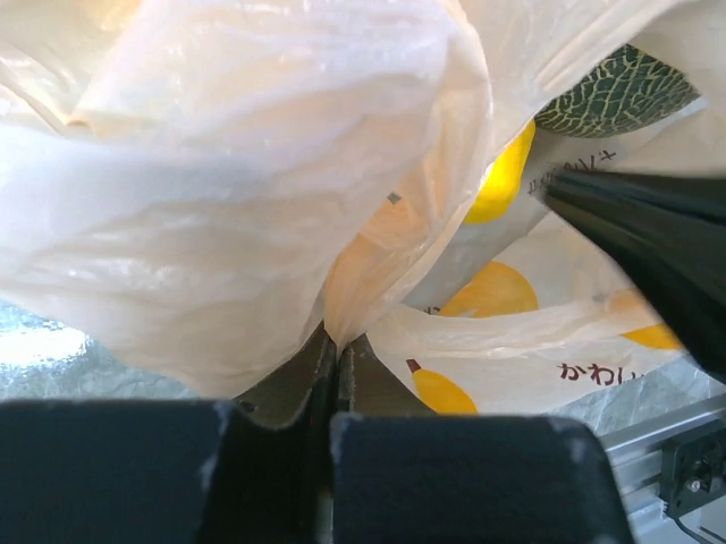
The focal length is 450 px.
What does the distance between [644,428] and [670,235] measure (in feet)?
1.021

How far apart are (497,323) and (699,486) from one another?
12.83 inches

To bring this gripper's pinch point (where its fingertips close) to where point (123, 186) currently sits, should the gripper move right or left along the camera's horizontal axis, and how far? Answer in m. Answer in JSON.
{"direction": "left", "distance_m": 0.087}

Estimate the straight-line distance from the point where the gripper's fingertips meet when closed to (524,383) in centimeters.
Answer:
8.1

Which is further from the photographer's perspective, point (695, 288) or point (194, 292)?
point (194, 292)

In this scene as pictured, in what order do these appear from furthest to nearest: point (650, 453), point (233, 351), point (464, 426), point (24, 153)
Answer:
point (650, 453) > point (233, 351) > point (24, 153) > point (464, 426)

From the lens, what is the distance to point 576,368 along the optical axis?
17.9 cm

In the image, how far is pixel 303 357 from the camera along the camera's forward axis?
0.107m

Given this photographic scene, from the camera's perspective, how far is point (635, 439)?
34.3 centimetres

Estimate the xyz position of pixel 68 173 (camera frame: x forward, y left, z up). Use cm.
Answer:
(16.8, 11.2, 3.9)

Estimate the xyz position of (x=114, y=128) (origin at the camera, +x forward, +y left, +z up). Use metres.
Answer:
(0.171, 0.096, 0.057)

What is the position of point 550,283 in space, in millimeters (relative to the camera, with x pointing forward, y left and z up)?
(215, -92, -4)

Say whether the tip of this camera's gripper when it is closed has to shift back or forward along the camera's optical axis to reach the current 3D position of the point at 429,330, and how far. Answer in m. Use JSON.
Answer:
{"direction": "forward", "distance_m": 0.040}

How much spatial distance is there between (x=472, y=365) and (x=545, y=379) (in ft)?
0.096

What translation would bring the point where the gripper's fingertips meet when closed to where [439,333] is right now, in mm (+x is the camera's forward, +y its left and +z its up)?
(40, -39, -7)

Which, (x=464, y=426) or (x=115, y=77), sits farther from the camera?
(x=115, y=77)

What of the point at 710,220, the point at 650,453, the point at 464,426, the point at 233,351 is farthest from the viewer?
the point at 650,453

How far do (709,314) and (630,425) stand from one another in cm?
26.7

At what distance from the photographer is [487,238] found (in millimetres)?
235

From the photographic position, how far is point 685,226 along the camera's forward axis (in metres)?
0.104

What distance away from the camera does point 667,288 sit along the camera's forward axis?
12.7cm

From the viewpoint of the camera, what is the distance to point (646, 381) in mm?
339

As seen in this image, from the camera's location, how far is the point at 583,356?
18.2 cm

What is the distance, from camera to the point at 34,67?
0.159m

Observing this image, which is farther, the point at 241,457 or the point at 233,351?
the point at 233,351

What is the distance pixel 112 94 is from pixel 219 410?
177 mm
